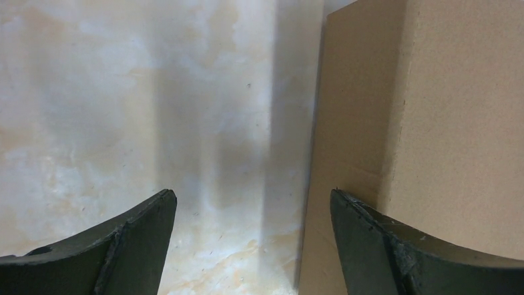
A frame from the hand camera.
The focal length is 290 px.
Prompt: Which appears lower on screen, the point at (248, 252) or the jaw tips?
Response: The point at (248, 252)

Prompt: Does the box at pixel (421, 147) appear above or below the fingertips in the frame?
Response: Above

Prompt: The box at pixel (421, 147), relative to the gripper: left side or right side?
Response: Right!

